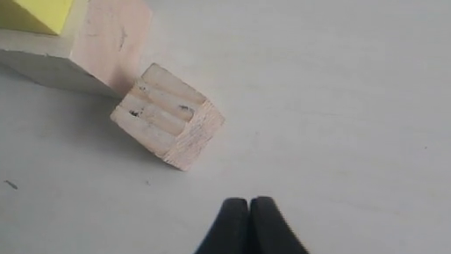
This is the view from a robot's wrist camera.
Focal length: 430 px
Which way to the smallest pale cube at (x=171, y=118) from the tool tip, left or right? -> Looks like left.
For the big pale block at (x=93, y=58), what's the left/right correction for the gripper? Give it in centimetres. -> Should be 10.3 cm left.
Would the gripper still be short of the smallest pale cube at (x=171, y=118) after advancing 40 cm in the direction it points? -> no
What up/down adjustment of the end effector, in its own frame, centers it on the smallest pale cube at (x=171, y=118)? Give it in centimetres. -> Shift 3.1 cm down.
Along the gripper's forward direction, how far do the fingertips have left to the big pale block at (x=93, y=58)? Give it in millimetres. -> Around 194 mm to go.
